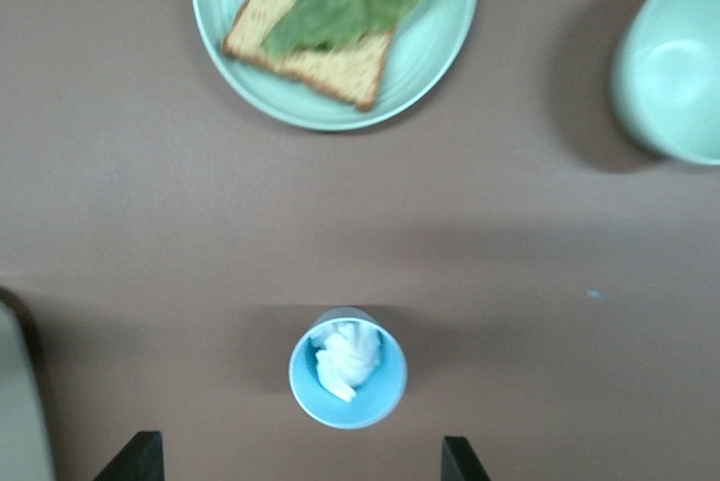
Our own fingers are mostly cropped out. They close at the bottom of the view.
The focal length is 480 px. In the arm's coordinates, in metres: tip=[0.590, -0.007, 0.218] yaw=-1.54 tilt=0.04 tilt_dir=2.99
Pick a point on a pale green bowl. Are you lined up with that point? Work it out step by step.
Pale green bowl: pixel (666, 61)
Going straight down, the gripper lands at: (321, 330)
Offset right in the picture: about 0.259 m
Offset up in the picture: about 0.193 m
Picture right, in the arm's axes = (cos(yaw), sin(yaw)) = (cos(-1.54), sin(-1.54)) = (0.031, -1.000)
Picture up, in the arm's axes = (-sin(yaw), cos(yaw)) = (1.000, 0.031)
Move = offset right * picture right + offset up * picture up = 0.259 * (0.031, -1.000) + 0.193 * (1.000, 0.031) = (0.201, -0.253) m
New position = tip + move = (0.590, -0.007) + (0.201, -0.253) = (0.791, -0.260) m
Distance to move = sqrt(0.201^2 + (-0.253)^2) = 0.323 m
Lined up (within 0.02 m)? 0.323 >= 0.02, so no
